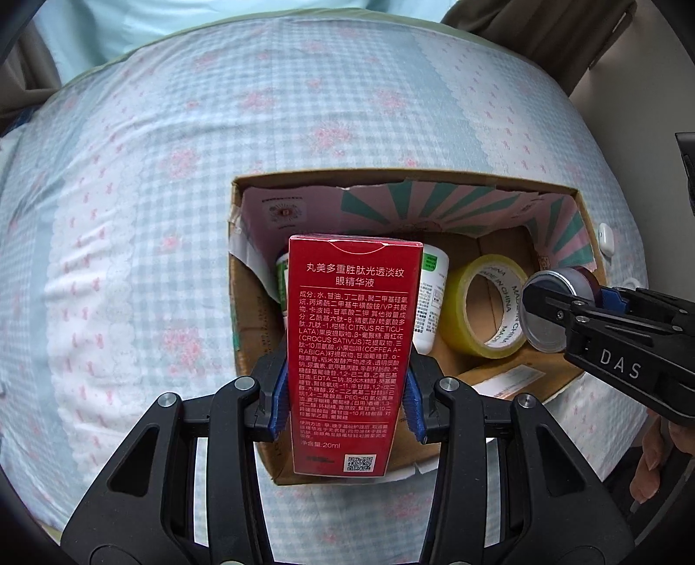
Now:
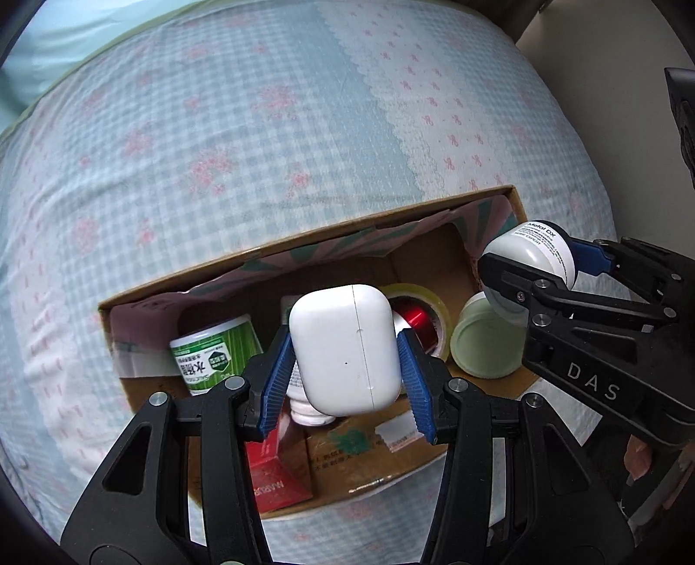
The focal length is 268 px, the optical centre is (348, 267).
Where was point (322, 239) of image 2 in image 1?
[460, 183]
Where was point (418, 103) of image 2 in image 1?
[498, 130]
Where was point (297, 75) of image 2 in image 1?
[405, 87]
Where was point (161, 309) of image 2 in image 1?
[277, 227]
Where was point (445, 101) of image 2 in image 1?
[518, 133]
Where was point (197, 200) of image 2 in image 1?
[317, 157]
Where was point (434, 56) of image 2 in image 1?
[507, 96]
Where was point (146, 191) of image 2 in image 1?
[263, 139]
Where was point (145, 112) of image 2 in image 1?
[265, 80]
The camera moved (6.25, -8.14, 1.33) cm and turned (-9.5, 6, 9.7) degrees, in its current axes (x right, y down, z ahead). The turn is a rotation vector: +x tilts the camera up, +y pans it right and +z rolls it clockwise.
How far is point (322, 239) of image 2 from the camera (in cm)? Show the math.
In image 1: (460, 183)
Lens distortion: too large to triangulate
Estimated depth ≈ 15.1 cm
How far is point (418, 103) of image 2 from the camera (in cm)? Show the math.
In image 1: (498, 130)
Lens distortion: too large to triangulate
Estimated depth ≈ 28.1 cm
